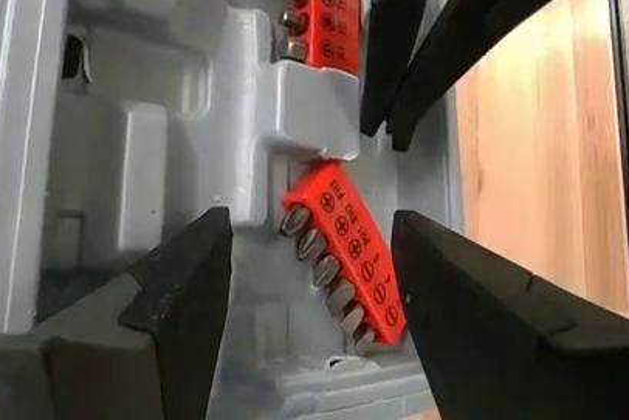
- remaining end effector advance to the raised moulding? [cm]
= 2.5
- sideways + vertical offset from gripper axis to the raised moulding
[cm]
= right: 0.3, up: 2.0
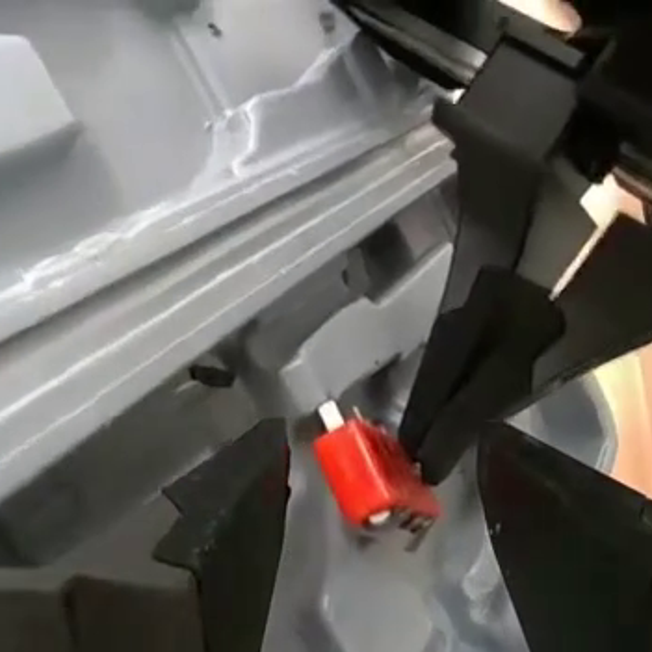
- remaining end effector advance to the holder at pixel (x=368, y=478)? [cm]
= 1.3
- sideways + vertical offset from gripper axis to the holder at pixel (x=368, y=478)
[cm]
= left: 0.1, down: 1.6
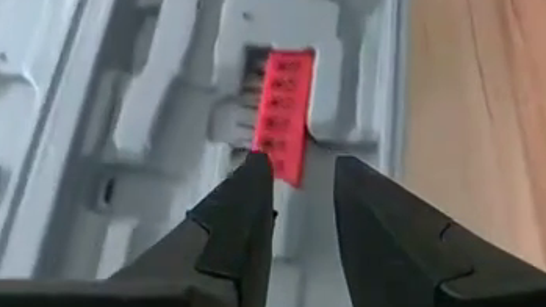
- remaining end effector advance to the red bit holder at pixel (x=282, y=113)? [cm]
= 6.5
